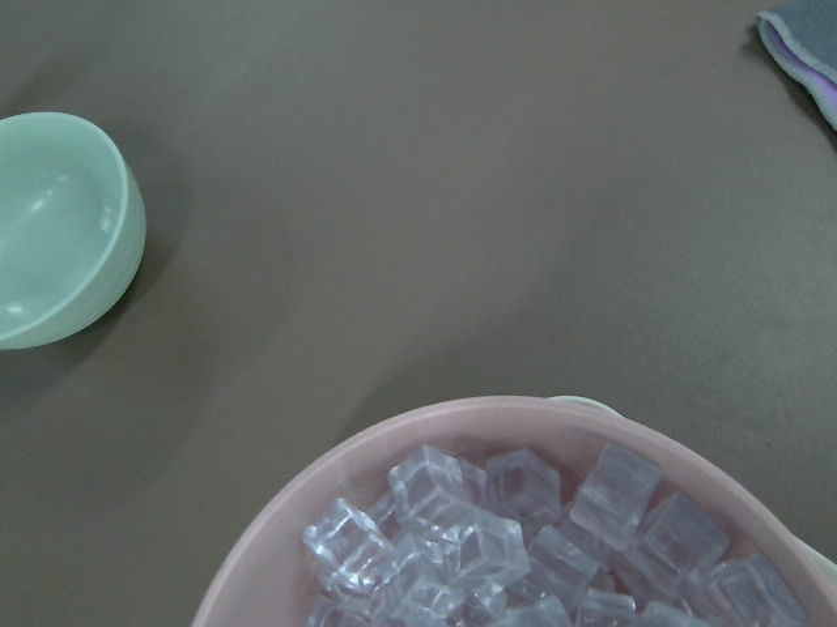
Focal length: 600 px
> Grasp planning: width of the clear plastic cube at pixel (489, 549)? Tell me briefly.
Close to 2.6 cm.
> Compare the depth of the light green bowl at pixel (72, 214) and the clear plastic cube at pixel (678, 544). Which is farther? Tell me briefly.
The light green bowl lies farther out.
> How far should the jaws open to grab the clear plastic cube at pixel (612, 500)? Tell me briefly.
2.1 cm, roughly.
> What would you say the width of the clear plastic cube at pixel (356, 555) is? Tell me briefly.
It measures about 3.0 cm.
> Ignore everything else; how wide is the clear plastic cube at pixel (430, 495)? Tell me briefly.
roughly 2.5 cm
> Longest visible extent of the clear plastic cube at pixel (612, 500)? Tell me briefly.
I'd guess 3.1 cm.
